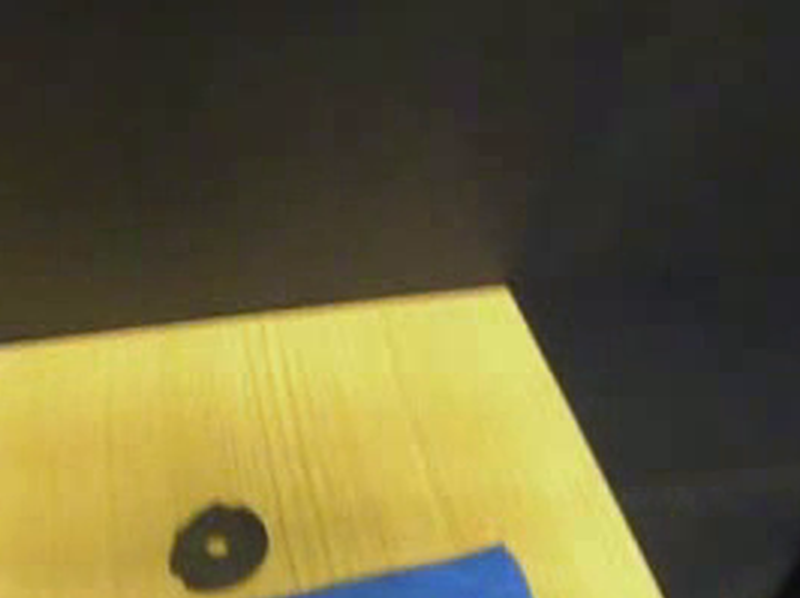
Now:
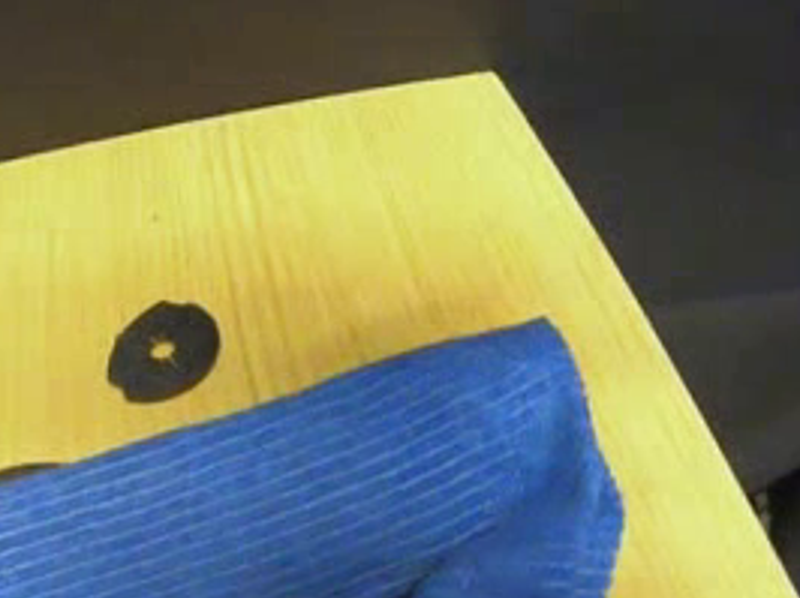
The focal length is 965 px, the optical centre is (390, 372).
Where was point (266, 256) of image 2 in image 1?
[305, 464]
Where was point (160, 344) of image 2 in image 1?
[215, 541]
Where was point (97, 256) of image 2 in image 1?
[152, 447]
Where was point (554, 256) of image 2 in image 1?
[555, 476]
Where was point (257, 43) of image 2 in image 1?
[304, 256]
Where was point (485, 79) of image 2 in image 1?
[502, 300]
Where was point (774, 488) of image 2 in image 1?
out of view
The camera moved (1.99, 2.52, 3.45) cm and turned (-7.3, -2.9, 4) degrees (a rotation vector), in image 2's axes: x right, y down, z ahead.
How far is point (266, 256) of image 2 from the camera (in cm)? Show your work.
In image 1: (305, 464)
Lens distortion: too large to triangulate
Estimated depth ≈ 21.9 cm
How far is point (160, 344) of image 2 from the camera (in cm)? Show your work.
In image 1: (215, 541)
Lens distortion: too large to triangulate
Estimated depth ≈ 20.4 cm
